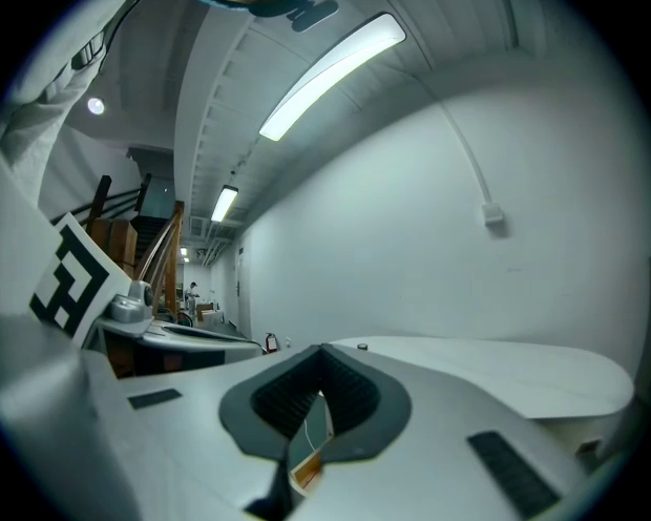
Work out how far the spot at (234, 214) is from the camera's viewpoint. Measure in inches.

Approximately 115.6 in.

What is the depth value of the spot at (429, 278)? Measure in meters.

Its depth is about 0.734 m.

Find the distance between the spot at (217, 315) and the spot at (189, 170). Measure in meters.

Roughly 3.880 m.

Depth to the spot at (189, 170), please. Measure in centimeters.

Its depth is about 150.6 cm.

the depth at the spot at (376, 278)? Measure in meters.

Around 0.956 m.

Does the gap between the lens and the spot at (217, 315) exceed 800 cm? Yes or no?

no

